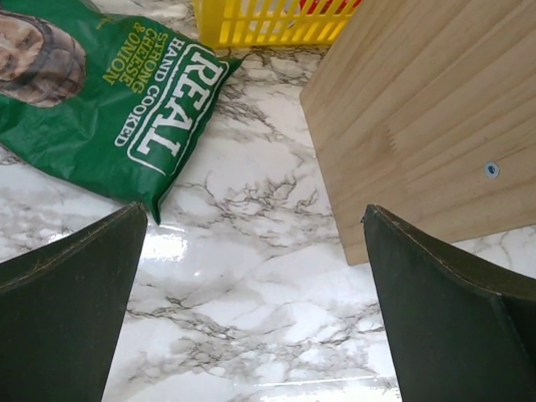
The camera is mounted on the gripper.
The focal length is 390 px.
If the photo were rotated a quarter turn counterclockwise, would the green bag @ (99, 98) end up nearer the top or bottom?
=> bottom
Where should a highlight box go to cover the green bag @ (99, 98), left or right?
=> left
